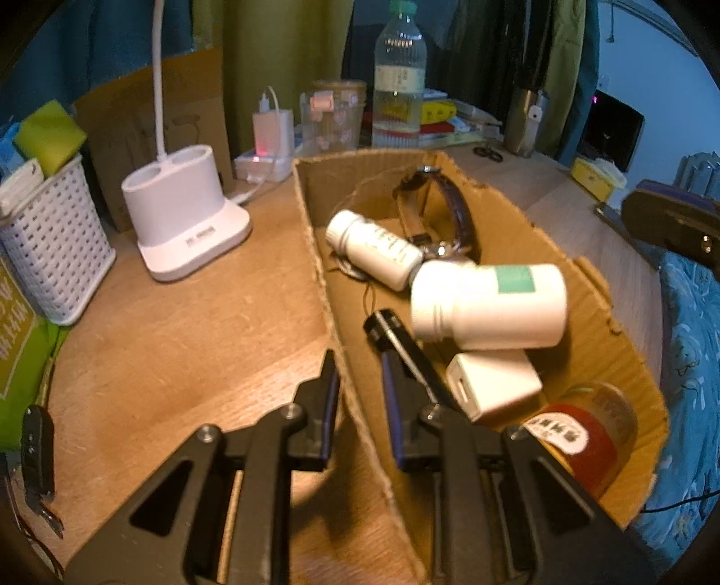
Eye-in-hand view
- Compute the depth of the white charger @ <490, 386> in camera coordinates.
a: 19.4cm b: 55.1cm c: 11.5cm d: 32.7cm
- c
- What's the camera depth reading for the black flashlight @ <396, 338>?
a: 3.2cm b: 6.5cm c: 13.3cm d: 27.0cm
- c
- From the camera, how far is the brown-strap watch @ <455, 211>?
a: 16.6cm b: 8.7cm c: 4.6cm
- a
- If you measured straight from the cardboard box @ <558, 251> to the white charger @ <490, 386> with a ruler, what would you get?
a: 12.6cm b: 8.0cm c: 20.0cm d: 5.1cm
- b
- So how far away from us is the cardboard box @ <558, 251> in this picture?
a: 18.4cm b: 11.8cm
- b
